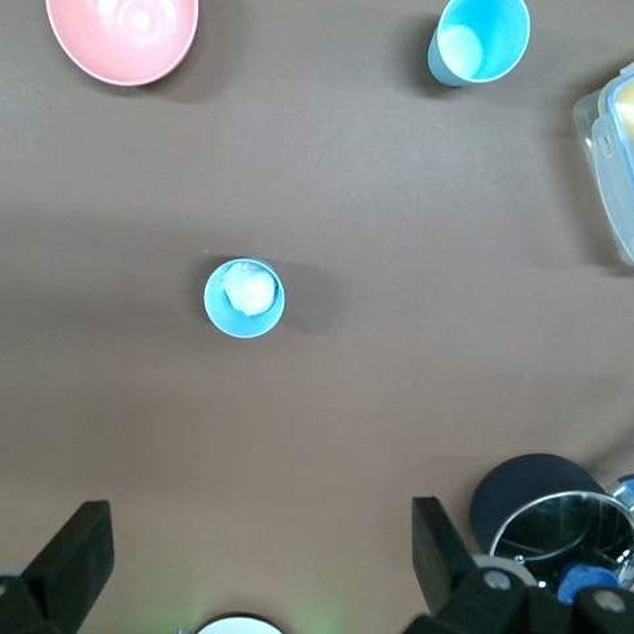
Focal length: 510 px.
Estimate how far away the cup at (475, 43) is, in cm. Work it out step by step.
True size ~ 8.5 cm
Edge pixels: (431, 43), (527, 43)
Size in the image = 527 - 431 = 96 px
Depth = focal length * true size / size in the image = 510 * 8.5 / 96 = 45.2 cm
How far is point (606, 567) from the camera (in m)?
0.573
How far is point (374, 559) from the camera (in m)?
0.648
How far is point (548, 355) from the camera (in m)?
0.572
